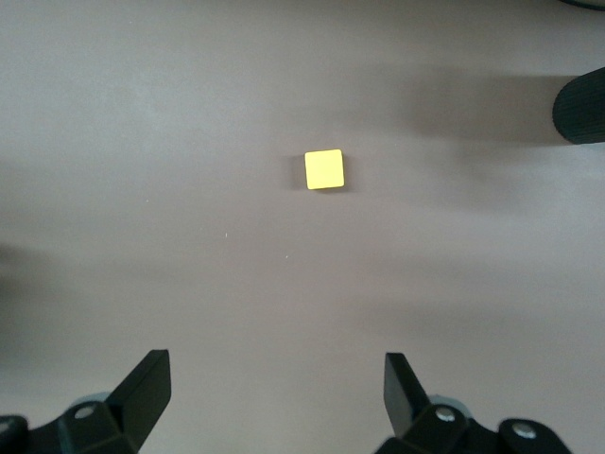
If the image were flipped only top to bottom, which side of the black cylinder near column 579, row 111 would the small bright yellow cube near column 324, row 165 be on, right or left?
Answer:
Left.
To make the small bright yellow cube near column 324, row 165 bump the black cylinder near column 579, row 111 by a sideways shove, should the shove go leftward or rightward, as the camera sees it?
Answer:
Rightward.
